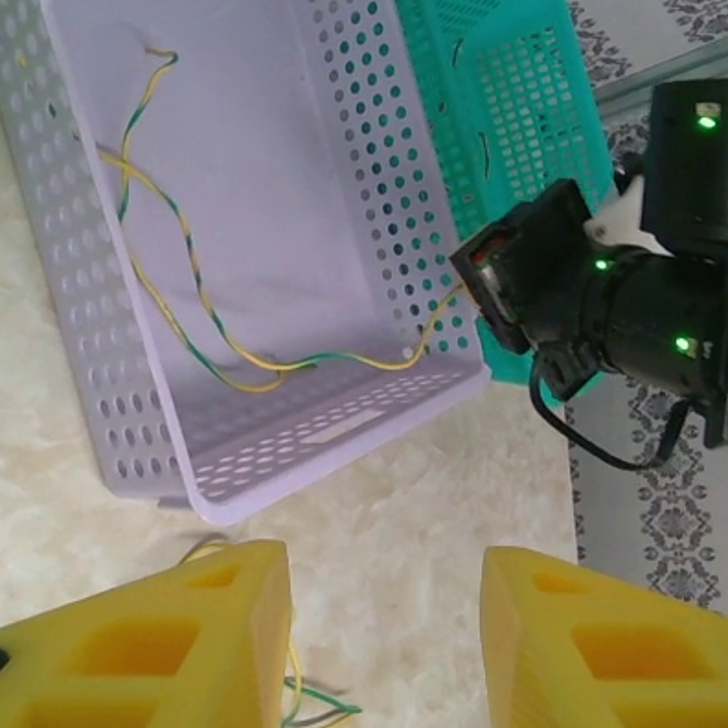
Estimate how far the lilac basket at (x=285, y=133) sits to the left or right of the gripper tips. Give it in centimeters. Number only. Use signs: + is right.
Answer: -7.0
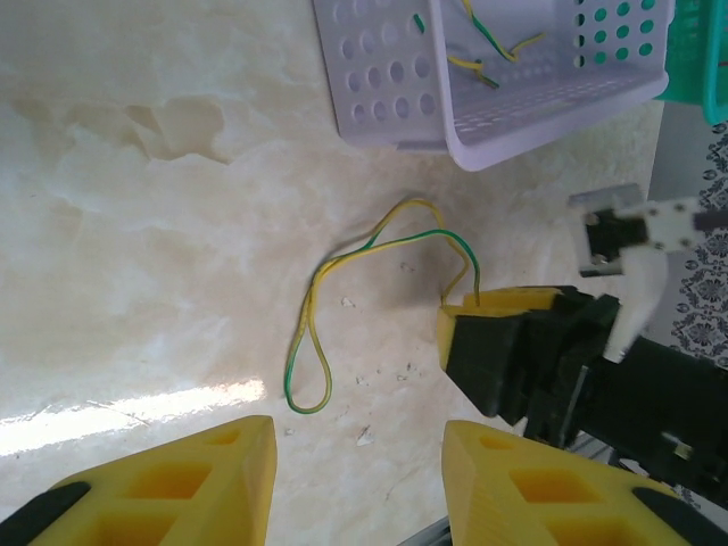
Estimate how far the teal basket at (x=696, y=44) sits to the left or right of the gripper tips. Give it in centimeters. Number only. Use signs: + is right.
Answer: +23.4
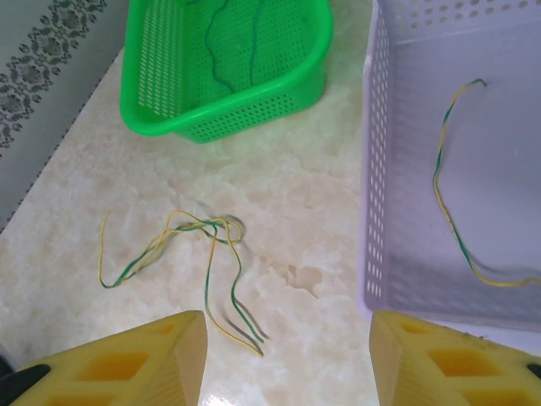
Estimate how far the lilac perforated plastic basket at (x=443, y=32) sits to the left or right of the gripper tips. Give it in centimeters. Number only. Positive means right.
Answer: +17.9
